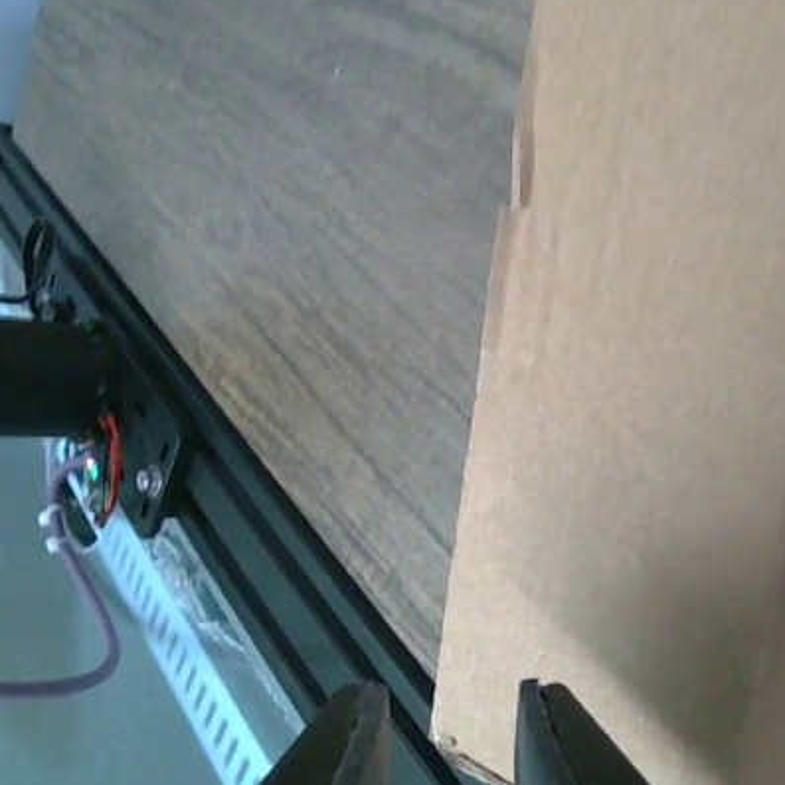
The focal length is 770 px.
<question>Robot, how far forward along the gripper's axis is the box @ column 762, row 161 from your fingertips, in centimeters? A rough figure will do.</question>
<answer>3</answer>
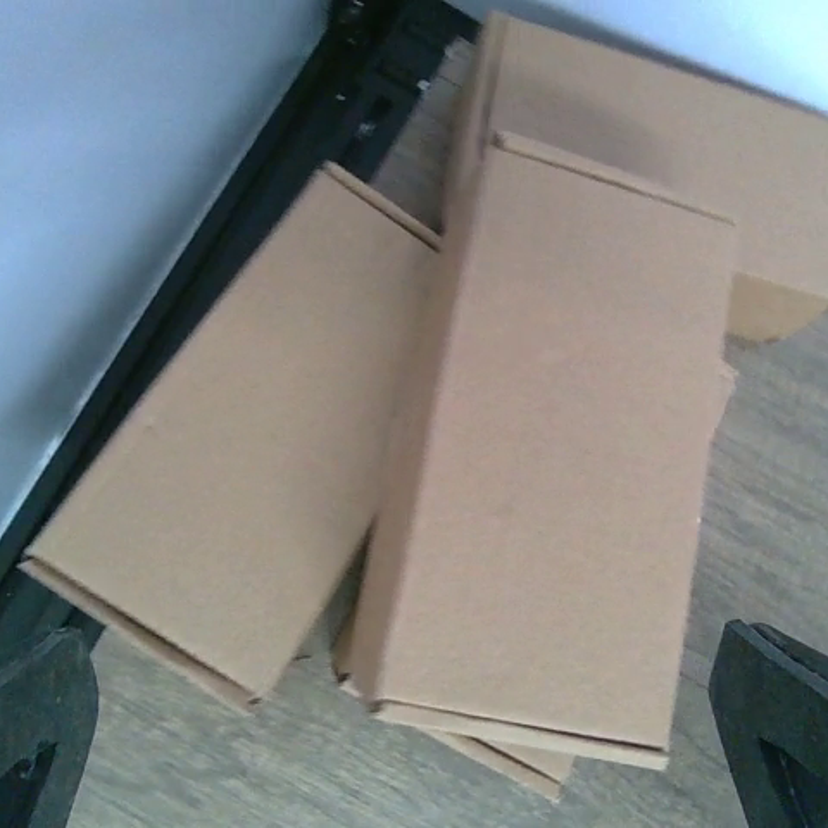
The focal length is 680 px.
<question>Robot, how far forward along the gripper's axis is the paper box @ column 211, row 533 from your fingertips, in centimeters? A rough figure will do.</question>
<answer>12</answer>
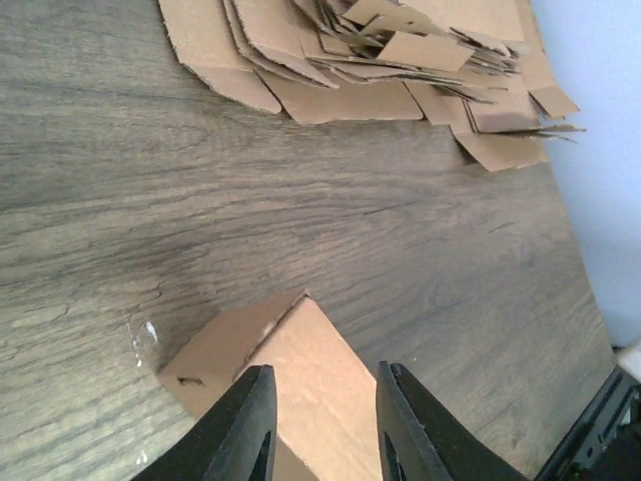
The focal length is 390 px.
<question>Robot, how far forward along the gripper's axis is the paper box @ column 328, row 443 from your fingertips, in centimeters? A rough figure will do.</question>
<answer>4</answer>
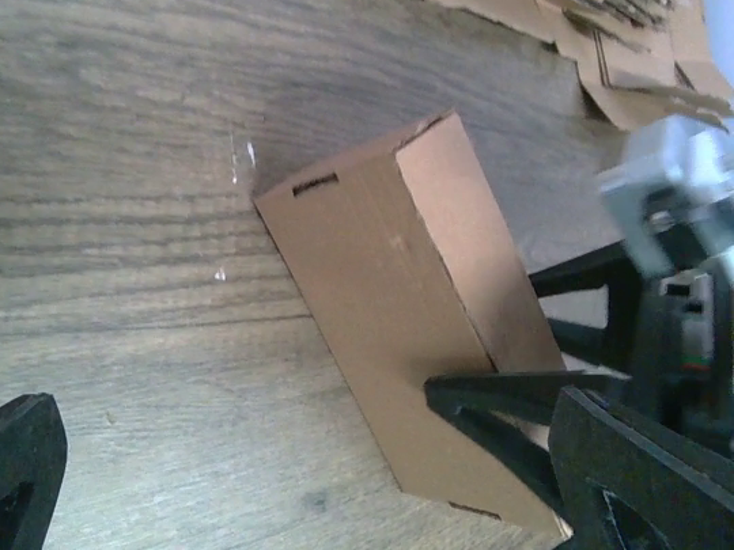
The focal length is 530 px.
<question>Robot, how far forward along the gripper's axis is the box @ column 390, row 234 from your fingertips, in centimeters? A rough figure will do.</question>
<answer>12</answer>
